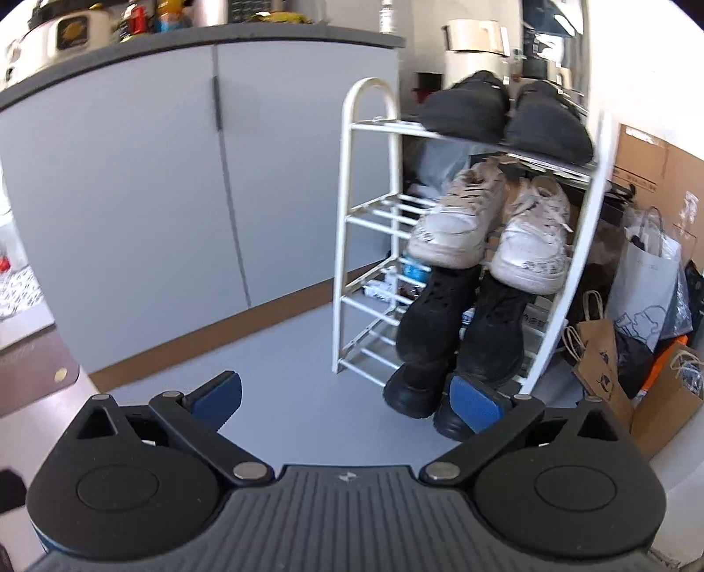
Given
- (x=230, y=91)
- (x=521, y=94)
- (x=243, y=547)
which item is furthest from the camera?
(x=230, y=91)

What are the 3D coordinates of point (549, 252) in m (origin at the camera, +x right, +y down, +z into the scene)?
(0.261, -0.058, 0.366)

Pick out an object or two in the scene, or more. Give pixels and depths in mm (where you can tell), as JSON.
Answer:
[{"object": "white rack", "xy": [365, 229]}, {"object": "grey floor", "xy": [299, 374], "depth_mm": 791}, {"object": "grey cabinet", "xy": [154, 198], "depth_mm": 570}]

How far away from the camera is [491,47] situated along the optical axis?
0.702 metres

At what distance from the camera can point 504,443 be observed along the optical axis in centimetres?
6.5

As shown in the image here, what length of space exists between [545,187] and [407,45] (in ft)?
4.306

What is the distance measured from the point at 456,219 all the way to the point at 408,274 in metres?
0.555

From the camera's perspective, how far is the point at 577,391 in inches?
27.07

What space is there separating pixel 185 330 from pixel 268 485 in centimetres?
82.0

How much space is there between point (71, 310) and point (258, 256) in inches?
19.52

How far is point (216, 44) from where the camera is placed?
0.473m

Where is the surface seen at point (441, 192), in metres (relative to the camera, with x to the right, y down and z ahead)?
(0.296, -0.337, 0.986)

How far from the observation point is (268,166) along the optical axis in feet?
2.277

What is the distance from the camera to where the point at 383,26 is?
66.6cm

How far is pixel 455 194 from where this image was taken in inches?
18.38

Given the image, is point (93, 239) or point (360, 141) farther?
point (360, 141)

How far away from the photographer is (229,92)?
1.803 feet

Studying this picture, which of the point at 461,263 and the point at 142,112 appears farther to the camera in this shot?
the point at 142,112
